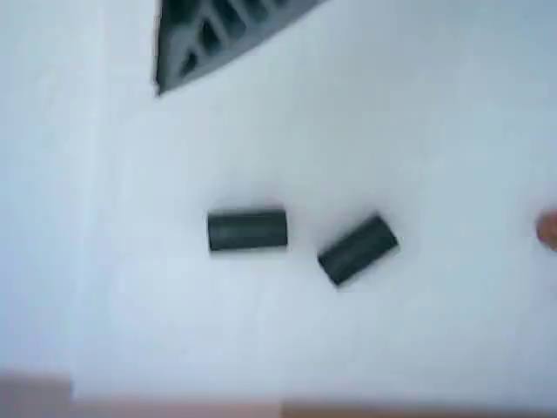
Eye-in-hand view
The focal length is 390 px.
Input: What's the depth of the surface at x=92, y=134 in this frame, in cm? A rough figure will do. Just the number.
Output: 35
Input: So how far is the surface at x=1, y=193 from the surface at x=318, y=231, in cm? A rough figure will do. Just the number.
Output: 28
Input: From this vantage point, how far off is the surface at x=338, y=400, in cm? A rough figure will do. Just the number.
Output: 30
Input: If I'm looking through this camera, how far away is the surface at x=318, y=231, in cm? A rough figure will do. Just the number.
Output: 35
